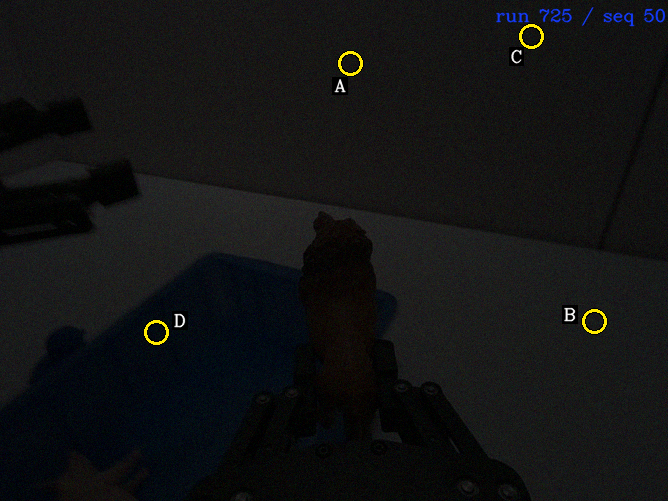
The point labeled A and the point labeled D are 377 mm apart.
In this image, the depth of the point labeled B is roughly 378 mm.
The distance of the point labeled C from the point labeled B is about 286 mm.
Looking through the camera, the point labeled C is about 408 mm away.
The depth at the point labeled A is 498 mm.
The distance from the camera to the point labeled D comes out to 317 mm.
